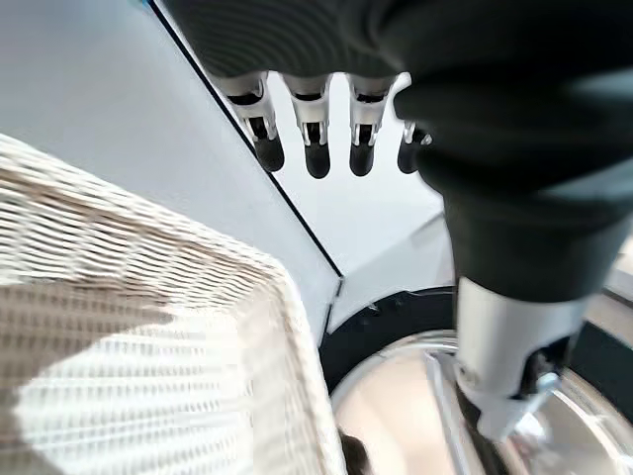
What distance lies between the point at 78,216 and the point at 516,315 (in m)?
0.219

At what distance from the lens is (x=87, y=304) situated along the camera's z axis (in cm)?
21.4

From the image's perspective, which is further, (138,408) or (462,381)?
(138,408)

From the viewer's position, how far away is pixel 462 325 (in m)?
0.080

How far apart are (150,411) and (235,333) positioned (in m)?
0.107

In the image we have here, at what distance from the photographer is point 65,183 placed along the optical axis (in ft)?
0.554

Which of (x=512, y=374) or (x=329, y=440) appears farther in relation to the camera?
(x=329, y=440)

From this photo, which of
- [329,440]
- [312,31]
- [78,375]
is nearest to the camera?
[312,31]

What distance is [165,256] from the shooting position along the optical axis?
0.775 ft

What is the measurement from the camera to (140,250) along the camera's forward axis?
22.1cm

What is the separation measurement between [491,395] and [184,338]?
0.248 m

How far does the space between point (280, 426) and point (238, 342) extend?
88 millimetres

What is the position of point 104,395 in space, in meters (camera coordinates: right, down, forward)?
(-0.138, 0.089, 0.197)

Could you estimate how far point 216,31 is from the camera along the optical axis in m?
0.069

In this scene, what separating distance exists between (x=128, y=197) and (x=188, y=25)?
6.24 inches

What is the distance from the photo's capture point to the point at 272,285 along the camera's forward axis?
1.046 ft

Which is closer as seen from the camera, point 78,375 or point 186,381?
point 78,375

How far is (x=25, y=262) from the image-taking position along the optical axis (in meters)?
0.184

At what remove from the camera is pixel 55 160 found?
0.168 meters

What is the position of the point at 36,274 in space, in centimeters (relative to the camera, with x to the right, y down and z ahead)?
(-17.7, 1.2, 19.1)

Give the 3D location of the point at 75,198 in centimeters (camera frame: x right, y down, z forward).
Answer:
(-13.8, -3.2, 17.4)

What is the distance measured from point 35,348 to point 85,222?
0.078m

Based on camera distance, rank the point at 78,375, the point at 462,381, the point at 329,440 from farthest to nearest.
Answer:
the point at 329,440, the point at 78,375, the point at 462,381
